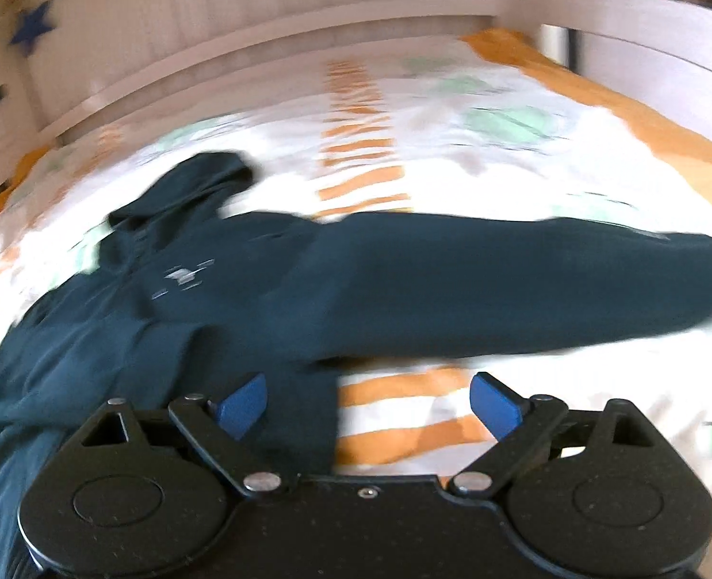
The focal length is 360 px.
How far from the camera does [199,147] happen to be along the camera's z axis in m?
0.58

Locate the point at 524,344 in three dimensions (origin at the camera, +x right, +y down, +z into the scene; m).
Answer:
(0.090, 0.029, 0.173)

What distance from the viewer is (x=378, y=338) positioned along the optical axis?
18.4cm

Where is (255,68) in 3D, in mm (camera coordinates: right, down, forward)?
(-328, -706, 952)

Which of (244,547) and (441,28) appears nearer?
(244,547)

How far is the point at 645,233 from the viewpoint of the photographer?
0.20 metres

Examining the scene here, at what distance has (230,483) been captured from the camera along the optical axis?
0.184ft

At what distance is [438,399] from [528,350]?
5.6 centimetres

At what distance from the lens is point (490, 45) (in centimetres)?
77.2

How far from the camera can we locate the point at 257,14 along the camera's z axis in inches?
33.67

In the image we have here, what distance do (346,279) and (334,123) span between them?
43.5cm

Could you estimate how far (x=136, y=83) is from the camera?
92.0 centimetres

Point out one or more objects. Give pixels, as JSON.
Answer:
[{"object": "blue star", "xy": [29, 26]}]

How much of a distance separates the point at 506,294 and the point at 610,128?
37.0cm

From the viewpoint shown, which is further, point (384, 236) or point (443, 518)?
point (384, 236)

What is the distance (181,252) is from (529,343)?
12.65 inches

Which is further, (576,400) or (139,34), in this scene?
(139,34)

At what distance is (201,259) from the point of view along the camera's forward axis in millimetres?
318
